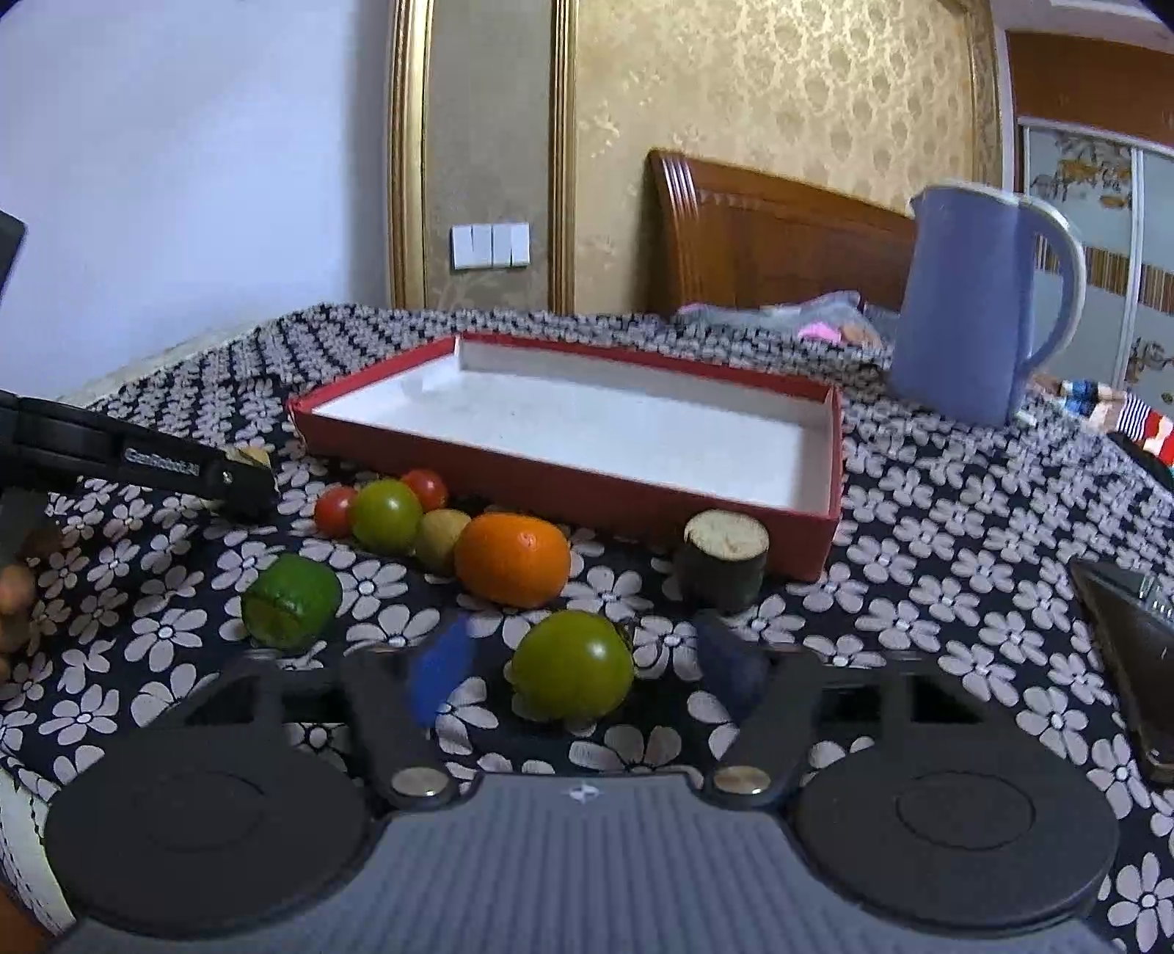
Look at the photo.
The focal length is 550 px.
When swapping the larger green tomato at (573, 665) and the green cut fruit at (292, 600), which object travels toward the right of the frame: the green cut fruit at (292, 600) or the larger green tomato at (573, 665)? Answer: the green cut fruit
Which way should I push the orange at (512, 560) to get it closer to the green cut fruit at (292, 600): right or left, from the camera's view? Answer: left
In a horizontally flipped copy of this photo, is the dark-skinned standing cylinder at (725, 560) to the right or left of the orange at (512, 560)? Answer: left
